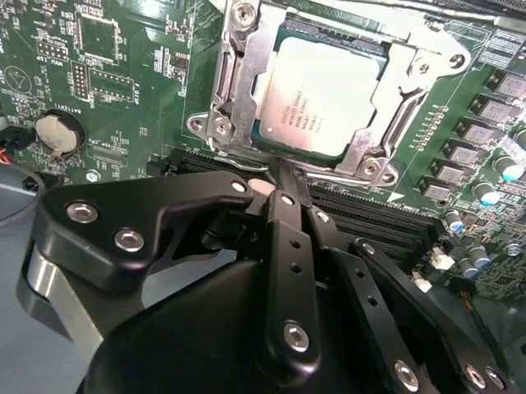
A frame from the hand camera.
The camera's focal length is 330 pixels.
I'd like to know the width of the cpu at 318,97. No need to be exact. 44 millimetres
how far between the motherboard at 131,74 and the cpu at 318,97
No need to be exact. 82 millimetres
